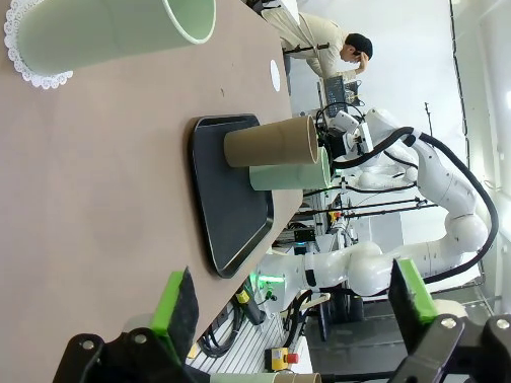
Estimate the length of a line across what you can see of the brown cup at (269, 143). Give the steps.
Real size ≈ 6.9 cm
Opposite edges: (269, 124), (271, 164)
Size in the image = √((271 − 269)² + (164 − 124)²) = 40 px
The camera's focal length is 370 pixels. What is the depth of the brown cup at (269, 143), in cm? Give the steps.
Distance from the camera = focal length × real size / size in the image = 370 × 6.9 / 40 = 63.8 cm
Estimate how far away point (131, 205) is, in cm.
37.5
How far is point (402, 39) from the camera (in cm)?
347.0
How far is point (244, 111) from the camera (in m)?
0.802
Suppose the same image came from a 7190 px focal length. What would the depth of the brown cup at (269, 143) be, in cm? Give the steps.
Distance from the camera = focal length × real size / size in the image = 7190 × 6.9 / 40 = 1240.3 cm
